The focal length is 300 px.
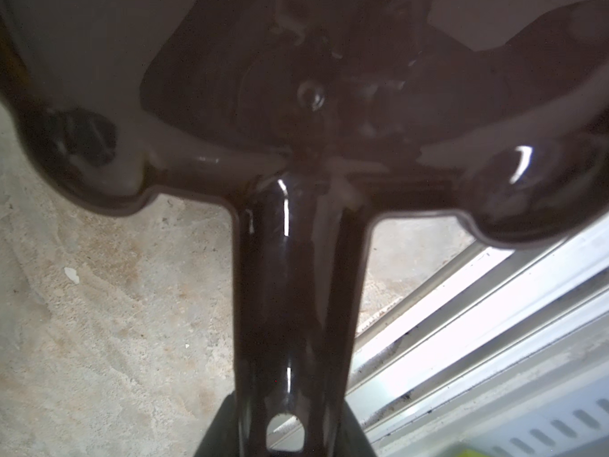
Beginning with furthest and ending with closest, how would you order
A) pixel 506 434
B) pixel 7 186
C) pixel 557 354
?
pixel 506 434, pixel 557 354, pixel 7 186

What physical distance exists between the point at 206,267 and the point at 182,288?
0.061ft

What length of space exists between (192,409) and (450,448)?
155mm

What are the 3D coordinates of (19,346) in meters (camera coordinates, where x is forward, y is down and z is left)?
(0.166, 0.067, 0.173)

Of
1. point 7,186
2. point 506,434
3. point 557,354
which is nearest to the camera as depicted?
point 7,186

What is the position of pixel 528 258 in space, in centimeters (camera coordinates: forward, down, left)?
(12.2, 1.1, -8.5)

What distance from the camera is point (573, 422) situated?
15.9cm

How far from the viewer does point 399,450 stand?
0.181m

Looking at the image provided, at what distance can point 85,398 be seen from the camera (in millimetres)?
185

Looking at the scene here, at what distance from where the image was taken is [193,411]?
184mm

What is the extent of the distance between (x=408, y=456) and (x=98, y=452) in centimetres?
22.8

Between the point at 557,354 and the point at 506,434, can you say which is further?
the point at 506,434

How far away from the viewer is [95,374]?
173 millimetres

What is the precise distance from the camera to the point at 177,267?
0.134 meters

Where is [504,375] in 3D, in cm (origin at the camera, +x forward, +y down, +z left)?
(15.0, 6.5, -9.5)

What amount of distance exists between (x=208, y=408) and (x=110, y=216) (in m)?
0.127

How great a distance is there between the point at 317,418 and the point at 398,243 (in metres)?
0.074

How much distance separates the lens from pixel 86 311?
149mm

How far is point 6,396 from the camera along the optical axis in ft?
0.625

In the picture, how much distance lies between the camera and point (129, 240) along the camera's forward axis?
0.129 meters

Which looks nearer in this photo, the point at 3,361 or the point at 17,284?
the point at 17,284

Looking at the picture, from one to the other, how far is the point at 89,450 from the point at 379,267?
10.32 inches
